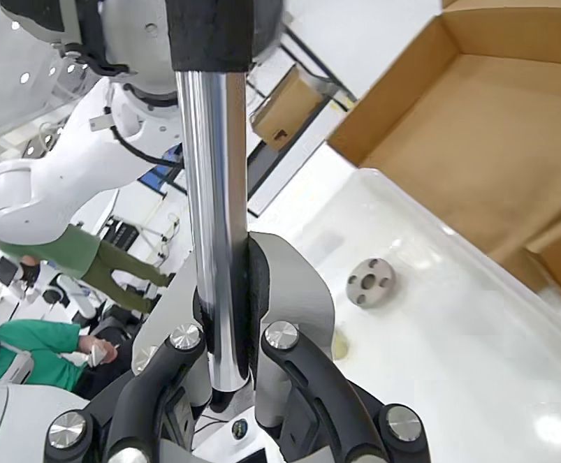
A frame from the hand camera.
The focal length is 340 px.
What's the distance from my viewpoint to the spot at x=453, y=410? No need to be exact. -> ~0.26 meters.
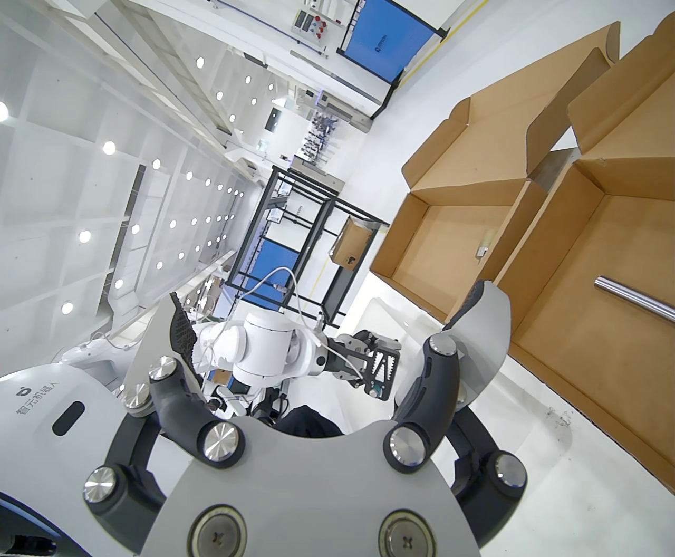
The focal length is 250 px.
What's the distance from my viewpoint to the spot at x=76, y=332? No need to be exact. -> ~3.78 meters.
